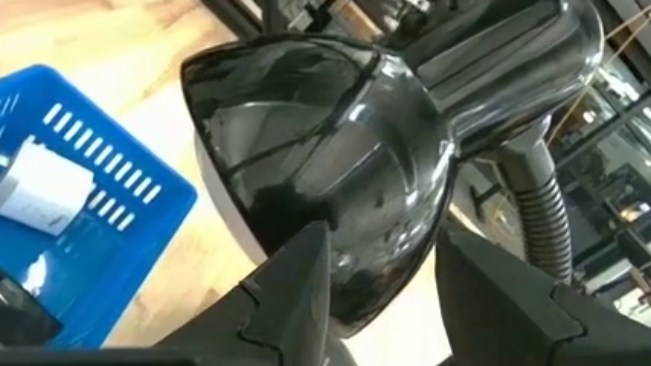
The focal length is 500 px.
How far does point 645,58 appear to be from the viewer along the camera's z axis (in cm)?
396.1

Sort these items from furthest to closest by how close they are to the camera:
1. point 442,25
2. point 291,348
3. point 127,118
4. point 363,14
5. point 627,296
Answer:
1. point 627,296
2. point 363,14
3. point 127,118
4. point 442,25
5. point 291,348

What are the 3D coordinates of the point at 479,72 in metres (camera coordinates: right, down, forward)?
(0.064, -0.046, 0.202)

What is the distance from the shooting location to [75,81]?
0.379m

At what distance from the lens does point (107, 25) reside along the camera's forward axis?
46.2 centimetres

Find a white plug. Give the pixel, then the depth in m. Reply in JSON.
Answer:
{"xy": [40, 189], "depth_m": 0.262}

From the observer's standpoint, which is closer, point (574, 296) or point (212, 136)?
point (574, 296)

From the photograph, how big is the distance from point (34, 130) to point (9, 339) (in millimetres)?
120

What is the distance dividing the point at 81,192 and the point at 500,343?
25.4cm

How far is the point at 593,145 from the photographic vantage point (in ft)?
14.527

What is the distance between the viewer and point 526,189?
0.227 m

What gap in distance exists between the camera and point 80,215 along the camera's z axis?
0.981 ft

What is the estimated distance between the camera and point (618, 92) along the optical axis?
427.5cm

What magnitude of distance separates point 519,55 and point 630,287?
155.75 inches

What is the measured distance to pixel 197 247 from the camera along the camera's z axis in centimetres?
36.7

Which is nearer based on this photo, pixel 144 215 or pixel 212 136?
pixel 212 136

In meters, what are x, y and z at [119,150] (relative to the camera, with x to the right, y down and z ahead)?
(-0.117, -0.019, 0.286)

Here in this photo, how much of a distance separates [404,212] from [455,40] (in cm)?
8.3
